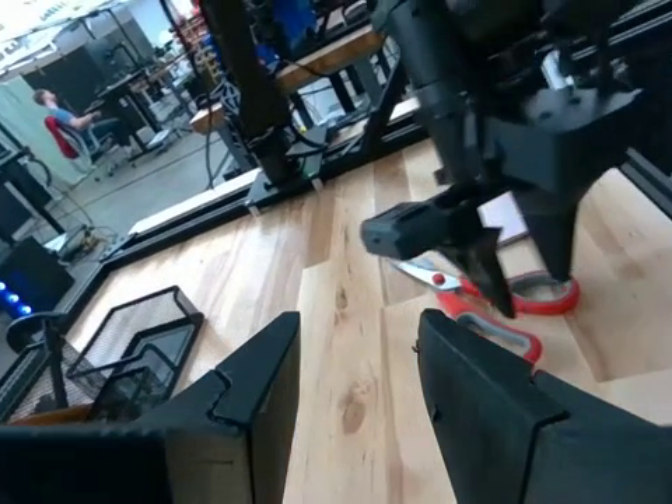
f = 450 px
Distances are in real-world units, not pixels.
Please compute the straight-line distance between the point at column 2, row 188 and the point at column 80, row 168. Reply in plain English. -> That's roughly 2.9 feet.
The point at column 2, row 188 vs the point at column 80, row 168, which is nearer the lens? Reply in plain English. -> The point at column 2, row 188 is in front.
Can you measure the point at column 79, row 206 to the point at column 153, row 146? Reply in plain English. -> It comes to 3.7 feet.
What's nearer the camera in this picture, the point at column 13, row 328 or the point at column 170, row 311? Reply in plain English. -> It's the point at column 170, row 311.
